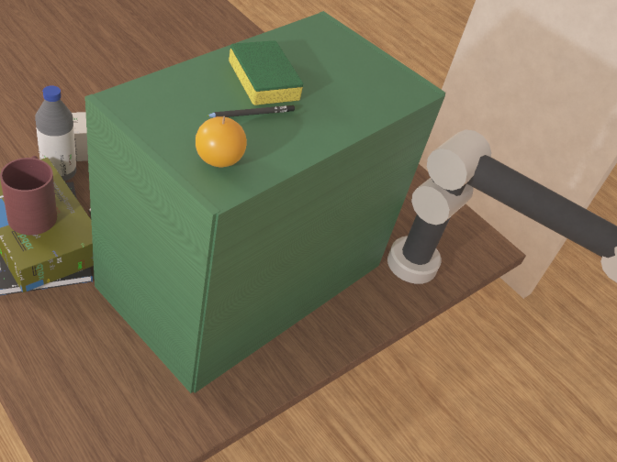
**Which one is closer up, the box at (39,249) or the sponge at (265,72)?**
the sponge

**Give the 3D distance separating the mug at (28,203) and the pen at (252,111). Give it in cm.**
roughly 41.8 cm

**How far is the pen at (252,111) from where the picture was taken? Give it in cm.**
roughly 95.7 cm

**Looking at this photo, is pixel (224,369) or pixel (269,436) farther from where the picture was taken?**
pixel (269,436)

**How far off is pixel (297,288) from whoever took this picture? Give it in cm.**
roughly 114.0 cm

**What's nearer the camera in this picture, pixel (87,282) or pixel (188,342)?**
pixel (188,342)

**If I drew a straight line from the box at (39,249) to the sponge at (265,72), how long would it be? Give it in cm.**
roughly 48.2 cm

**Give the 3D distance separating pixel (297,288) and pixel (105,65). Give it in cm.**
roughly 83.0 cm

